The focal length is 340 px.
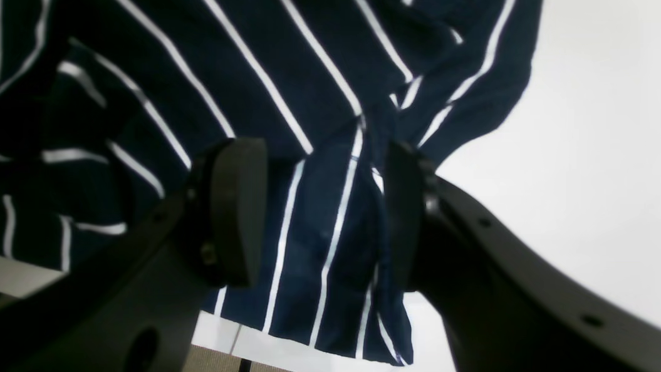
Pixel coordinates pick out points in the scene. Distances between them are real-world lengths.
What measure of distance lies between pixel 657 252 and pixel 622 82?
0.105 metres

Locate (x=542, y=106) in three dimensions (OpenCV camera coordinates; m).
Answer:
(0.104, -0.039, 0.172)

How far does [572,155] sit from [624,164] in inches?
1.21

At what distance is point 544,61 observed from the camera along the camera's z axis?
16.7 centimetres

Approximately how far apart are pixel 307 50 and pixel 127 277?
4.84 inches

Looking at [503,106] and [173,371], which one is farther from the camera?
[503,106]

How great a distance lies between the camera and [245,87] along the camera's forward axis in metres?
0.154

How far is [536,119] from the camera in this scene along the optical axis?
0.174m

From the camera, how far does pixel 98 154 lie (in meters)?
0.158

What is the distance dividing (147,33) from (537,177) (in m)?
0.199

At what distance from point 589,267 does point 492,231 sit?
0.573 ft

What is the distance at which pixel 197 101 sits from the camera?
155mm

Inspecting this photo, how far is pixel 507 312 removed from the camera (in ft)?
0.205

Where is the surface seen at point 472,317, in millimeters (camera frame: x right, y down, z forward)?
(30, 28, 73)

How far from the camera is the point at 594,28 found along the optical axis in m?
0.165

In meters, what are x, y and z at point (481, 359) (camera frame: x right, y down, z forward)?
(0.031, 0.036, 0.072)

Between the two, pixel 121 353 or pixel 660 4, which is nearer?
pixel 121 353

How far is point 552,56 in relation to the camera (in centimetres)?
16.6

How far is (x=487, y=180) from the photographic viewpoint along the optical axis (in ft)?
0.593

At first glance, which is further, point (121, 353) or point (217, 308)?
point (217, 308)

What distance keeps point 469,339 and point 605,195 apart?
166 mm
